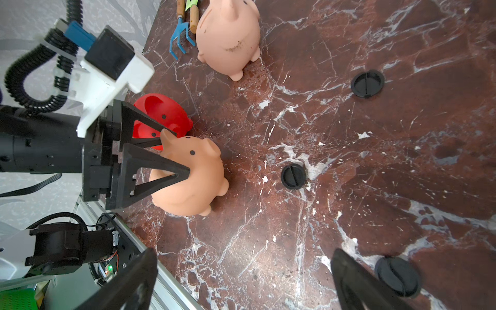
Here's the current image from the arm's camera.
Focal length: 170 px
nearest to gripper (the red piggy bank at 161,108 | the peach piggy bank at 185,198): peach piggy bank
wrist-cam end effector alignment to the blue connector (cm; positive means right and up): -13, 10
gripper advance to level with the blue connector (cm): 10
the black ribbed hose at 42,54 sideways correction (cm; count right as positive): -16
